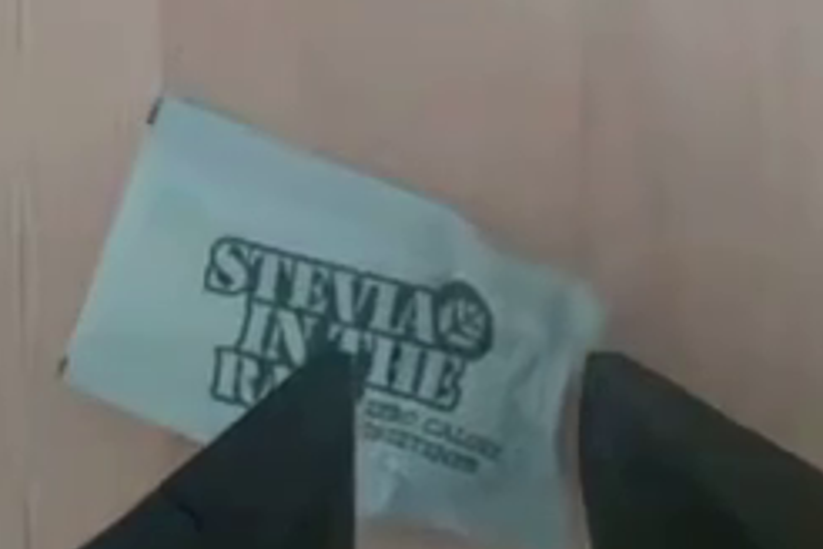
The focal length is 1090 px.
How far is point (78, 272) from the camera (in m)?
0.12
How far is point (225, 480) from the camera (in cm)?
7.8
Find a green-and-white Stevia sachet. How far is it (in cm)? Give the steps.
Pixel: (279, 256)
Edges: (108, 241), (558, 422)
Size in the image = sqrt((558 - 108)^2 + (422 - 241)^2) = 485 px
Physical size: about 5.4 cm
Depth = focal length * physical size / size in the image = 1090 * 5.4 / 485 = 12.1 cm
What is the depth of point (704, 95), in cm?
11.1
